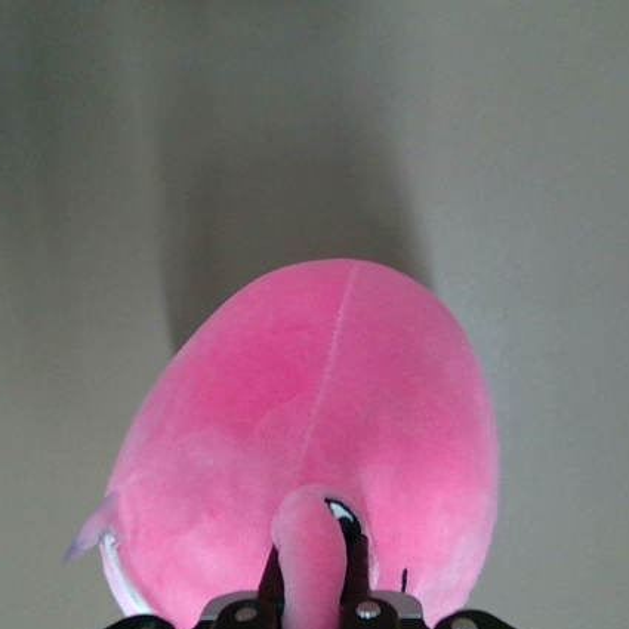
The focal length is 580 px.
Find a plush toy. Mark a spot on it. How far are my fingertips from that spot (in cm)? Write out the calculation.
Where the fingertips would meet: pixel (321, 566), depth ≈ 16.4 cm
Plush toy: pixel (330, 385), depth ≈ 19.2 cm
Forward = object depth − fingertip depth = 19.2 − 16.4 = 2.8 cm
Right of the fingertips ≈ 0.1 cm
Down from the fingertips ≈ -5.0 cm
Distance = √(forward² + right² + down²) = √(2.8² + 0.1² + (-5.0)²) = 5.7 cm
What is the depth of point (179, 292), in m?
0.362
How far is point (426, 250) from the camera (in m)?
0.351
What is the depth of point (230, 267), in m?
0.358
